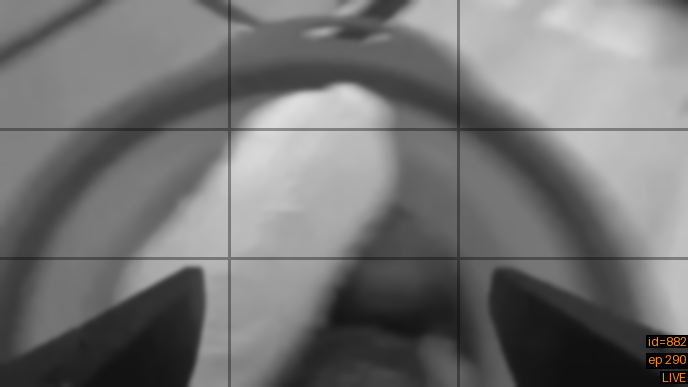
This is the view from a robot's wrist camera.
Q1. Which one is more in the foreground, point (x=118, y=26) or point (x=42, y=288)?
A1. Point (x=42, y=288)

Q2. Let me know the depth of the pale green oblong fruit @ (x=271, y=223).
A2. 0.147 m

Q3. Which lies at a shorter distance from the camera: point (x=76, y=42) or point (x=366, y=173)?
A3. Point (x=366, y=173)

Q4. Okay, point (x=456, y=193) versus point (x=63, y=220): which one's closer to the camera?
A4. Point (x=63, y=220)

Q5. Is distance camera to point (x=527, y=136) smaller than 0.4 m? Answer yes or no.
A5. Yes

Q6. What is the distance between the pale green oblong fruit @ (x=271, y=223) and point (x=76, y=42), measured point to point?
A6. 1.741 m

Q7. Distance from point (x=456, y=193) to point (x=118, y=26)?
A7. 1.751 m

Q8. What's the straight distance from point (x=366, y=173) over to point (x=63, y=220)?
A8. 0.103 m

